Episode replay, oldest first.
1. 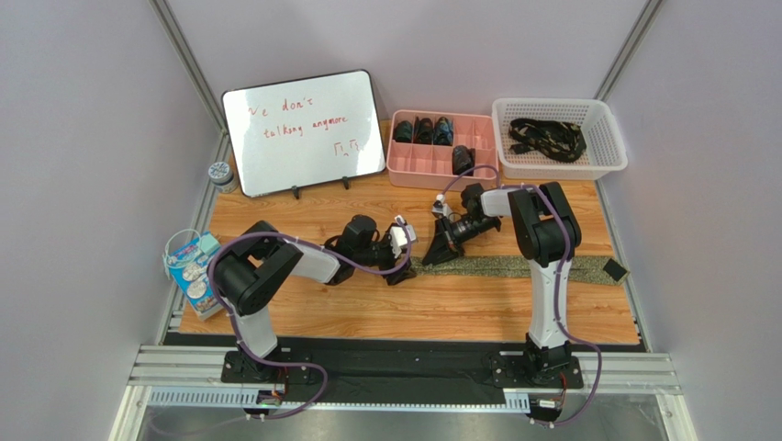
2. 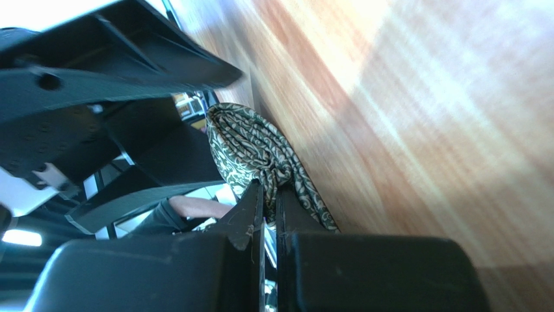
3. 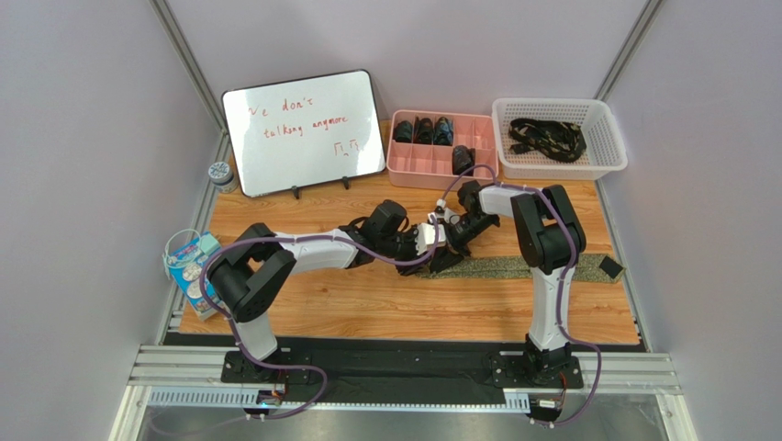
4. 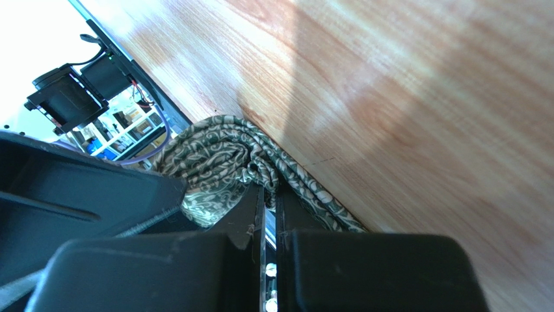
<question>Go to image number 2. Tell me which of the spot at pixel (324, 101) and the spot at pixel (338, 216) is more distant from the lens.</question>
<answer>The spot at pixel (338, 216)</answer>
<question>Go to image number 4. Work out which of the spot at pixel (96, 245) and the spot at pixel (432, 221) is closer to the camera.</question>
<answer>The spot at pixel (96, 245)</answer>
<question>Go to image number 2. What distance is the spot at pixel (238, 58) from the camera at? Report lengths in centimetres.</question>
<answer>Approx. 15.9 cm</answer>
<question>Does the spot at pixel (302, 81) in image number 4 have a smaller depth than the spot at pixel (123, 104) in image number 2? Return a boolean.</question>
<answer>True</answer>
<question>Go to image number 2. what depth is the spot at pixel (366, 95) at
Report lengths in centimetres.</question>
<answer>Approx. 5.9 cm</answer>
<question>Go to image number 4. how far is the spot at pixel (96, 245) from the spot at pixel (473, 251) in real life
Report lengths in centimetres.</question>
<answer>Approx. 7.3 cm</answer>
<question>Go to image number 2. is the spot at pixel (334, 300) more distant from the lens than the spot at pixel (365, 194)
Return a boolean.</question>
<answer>False</answer>
